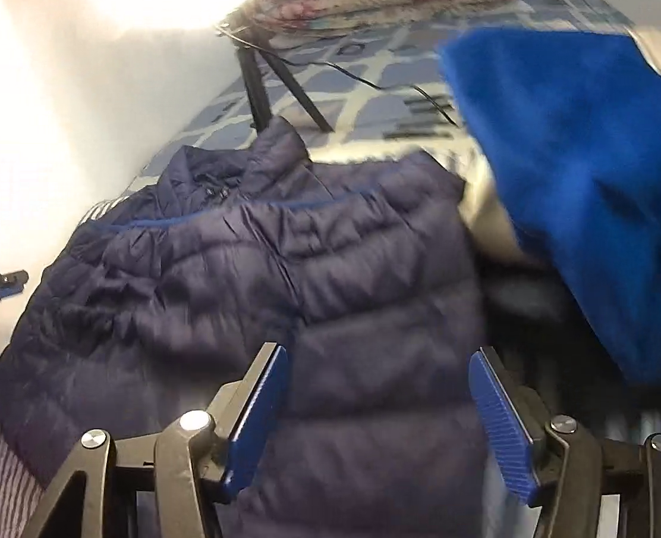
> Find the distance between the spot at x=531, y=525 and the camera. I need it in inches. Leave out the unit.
4.7
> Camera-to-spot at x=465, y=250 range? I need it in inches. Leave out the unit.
6.8
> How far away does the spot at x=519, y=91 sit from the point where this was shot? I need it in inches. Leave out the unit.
5.8
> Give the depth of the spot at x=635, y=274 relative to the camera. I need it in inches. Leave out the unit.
3.9
